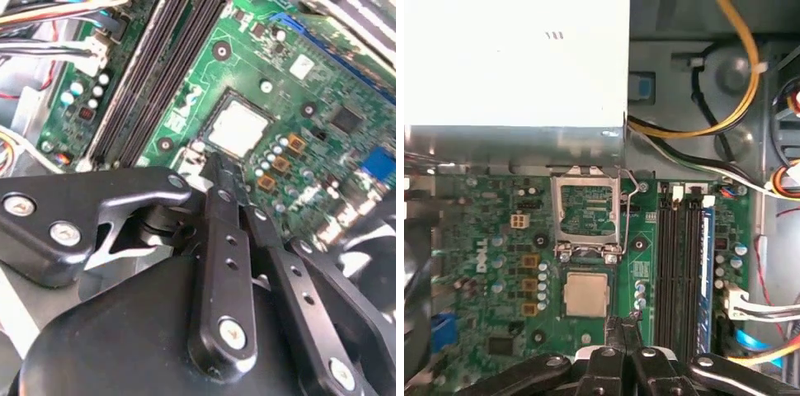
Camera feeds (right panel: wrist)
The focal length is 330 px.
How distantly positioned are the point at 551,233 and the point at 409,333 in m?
0.110

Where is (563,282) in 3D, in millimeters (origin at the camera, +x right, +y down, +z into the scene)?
(-29, 63, 244)

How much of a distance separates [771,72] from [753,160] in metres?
0.065

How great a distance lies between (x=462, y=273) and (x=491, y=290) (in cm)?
2.7

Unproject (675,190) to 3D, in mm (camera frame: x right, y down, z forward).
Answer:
(50, -5, 226)

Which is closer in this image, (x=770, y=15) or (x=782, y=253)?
(x=770, y=15)

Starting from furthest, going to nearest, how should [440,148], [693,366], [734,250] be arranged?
[734,250] → [440,148] → [693,366]

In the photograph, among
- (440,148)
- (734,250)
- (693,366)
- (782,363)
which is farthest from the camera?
(734,250)

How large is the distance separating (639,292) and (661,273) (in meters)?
0.022

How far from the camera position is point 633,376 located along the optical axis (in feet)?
0.338

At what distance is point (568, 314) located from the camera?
0.242m

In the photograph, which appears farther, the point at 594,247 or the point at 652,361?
the point at 594,247

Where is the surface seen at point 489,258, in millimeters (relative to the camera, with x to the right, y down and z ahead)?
(-88, 47, 253)

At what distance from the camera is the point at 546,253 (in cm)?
25.0

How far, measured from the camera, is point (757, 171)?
24.7 cm

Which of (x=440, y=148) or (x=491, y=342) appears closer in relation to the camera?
(x=440, y=148)

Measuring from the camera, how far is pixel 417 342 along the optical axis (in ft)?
0.637

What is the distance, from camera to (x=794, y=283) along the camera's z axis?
0.810 feet

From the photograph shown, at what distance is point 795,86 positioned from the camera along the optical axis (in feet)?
0.619

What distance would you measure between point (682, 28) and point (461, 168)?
0.199 m

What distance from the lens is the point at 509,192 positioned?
9.93 inches

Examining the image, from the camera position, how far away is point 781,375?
0.661 feet

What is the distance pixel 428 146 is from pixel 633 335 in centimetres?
13.7
